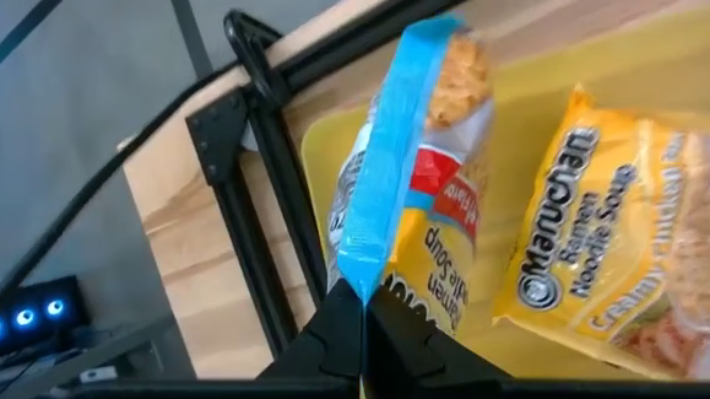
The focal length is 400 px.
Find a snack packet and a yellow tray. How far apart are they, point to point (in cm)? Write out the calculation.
Snack packet: pixel (607, 282), depth ≈ 19.6 cm
Yellow tray: pixel (643, 66), depth ≈ 21.2 cm
Offset in the image plane ≈ 11.8 cm
Depth offset = 21.2 - 19.6 = 1.6 cm
Total distance = √(offset in the image plane² + depth offset²) = √(11.8² + 1.6²) = 11.9 cm
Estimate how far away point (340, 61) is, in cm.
28.0
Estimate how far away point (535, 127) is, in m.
0.238
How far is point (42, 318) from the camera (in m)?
1.414
